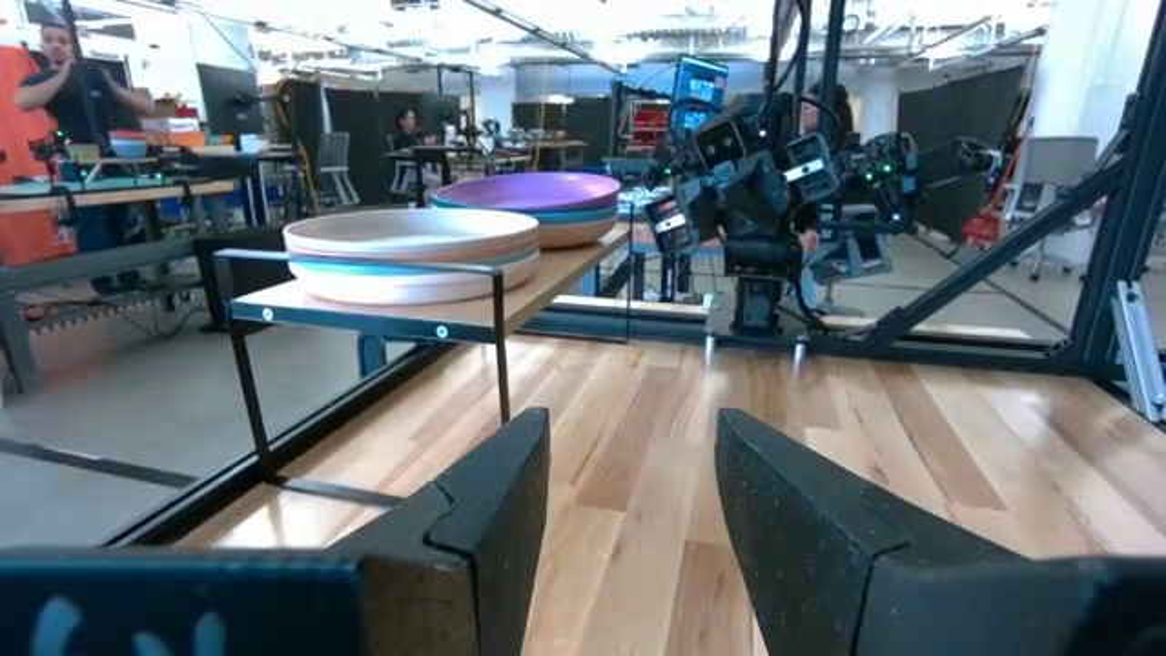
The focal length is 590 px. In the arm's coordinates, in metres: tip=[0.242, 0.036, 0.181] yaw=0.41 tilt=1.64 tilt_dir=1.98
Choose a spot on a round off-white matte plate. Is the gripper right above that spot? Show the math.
Round off-white matte plate: at (367, 290)
Where the gripper would land: below the picture
Gap right in the picture ≈ -0.148 m
Gap up in the picture ≈ 0.261 m
Picture right, in the arm's axes = (cos(yaw), sin(yaw)) = (cos(0.41), sin(0.41)) = (0.917, 0.399)
Picture up, in the arm's axes = (-sin(yaw), cos(yaw)) = (-0.399, 0.917)
Move = gap right × picture right + gap up × picture up = -0.148 × (0.917, 0.399) + 0.261 × (-0.399, 0.917) = (-0.240, 0.180) m
Goal = tip + move = (0.242, 0.036) + (-0.240, 0.180) = (0.002, 0.216) m
Length of the move = √((-0.240)² + 0.180²) = 0.300 m
Lined up (within 0.02 m)? 0.300 ≥ 0.02, so no
